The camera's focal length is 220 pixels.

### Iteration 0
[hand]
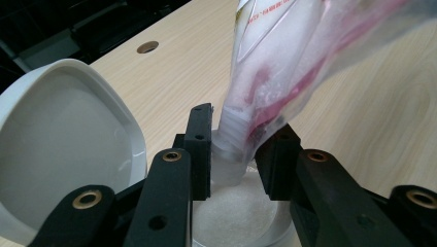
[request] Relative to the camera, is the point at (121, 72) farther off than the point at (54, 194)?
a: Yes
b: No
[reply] a

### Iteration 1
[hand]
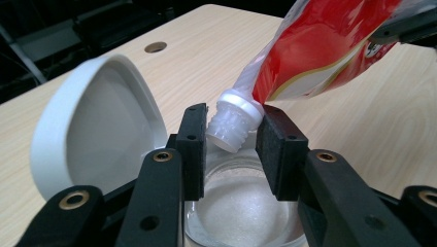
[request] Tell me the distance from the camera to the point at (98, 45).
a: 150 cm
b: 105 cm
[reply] b
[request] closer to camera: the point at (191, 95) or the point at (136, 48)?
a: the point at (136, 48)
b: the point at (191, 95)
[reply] b
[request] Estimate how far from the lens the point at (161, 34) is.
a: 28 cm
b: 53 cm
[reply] b

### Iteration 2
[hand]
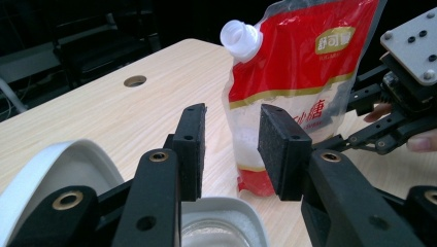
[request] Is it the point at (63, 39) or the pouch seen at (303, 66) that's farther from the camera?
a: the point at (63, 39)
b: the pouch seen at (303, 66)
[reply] a
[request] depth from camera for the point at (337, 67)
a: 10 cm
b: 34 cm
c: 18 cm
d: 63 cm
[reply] c
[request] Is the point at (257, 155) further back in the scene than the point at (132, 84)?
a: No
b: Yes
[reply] a
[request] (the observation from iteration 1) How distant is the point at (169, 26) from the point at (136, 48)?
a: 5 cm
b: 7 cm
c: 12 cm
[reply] c
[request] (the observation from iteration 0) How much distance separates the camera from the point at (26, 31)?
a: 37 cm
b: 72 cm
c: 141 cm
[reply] c
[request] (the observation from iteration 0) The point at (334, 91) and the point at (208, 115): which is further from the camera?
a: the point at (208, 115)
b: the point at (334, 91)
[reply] b
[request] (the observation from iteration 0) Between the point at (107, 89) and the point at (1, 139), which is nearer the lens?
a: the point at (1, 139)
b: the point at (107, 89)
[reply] a
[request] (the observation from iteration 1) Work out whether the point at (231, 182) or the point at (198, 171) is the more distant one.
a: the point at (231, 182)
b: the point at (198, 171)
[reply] a
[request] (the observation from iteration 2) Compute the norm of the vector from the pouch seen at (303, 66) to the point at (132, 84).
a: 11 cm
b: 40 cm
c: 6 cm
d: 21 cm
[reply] b
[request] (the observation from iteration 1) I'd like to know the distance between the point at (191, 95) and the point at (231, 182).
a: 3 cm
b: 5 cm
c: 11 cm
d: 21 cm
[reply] d
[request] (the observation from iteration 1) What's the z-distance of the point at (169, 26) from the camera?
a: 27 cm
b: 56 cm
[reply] b
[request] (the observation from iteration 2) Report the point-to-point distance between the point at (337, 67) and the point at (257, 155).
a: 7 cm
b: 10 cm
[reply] b
